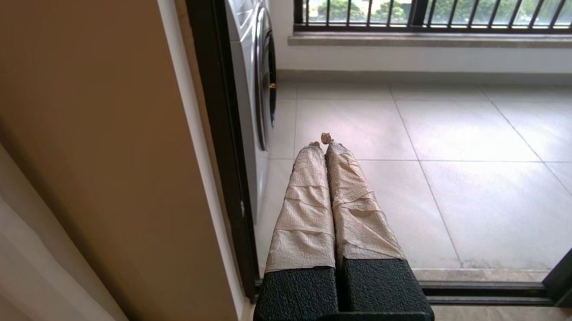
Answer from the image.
> Tell me the distance between the camera and the spot at pixel 106,146. (in cm)
Roughly 47.7 centimetres from the viewpoint.
> The spot at pixel 505,299 nearer to the lens than the spot at pixel 506,72?
Yes
> Depth reading at the spot at pixel 469,176 in cm?
Somewhere near 141.4 centimetres.
> Compare the spot at pixel 370,115 with the spot at pixel 160,178: which one is closer to the camera?
The nearer one is the spot at pixel 160,178.
> Give me the direct distance from the spot at pixel 370,115 to the spot at pixel 469,176. (in cm)
58.6 centimetres
